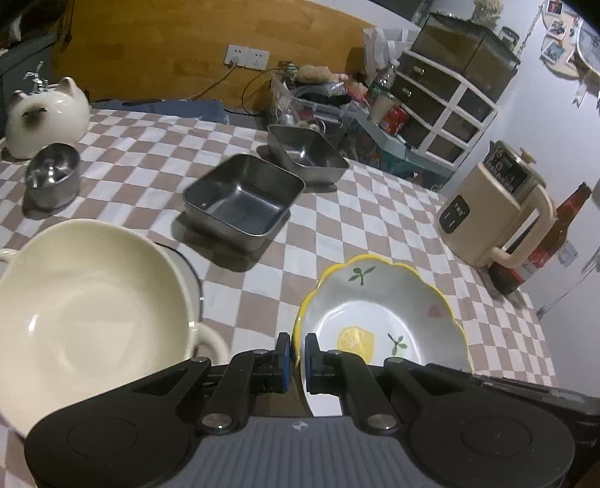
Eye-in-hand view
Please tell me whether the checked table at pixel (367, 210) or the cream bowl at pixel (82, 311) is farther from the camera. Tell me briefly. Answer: The farther one is the checked table.
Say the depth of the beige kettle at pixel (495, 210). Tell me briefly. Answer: Approximately 37.3 cm.
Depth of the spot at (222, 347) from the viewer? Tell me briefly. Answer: Roughly 16.2 cm.
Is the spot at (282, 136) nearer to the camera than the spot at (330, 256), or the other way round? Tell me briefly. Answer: I'd say the spot at (330, 256).
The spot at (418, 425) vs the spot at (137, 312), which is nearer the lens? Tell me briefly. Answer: The nearer one is the spot at (418, 425).
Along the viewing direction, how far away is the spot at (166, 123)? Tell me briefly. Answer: Close to 42.1 cm.
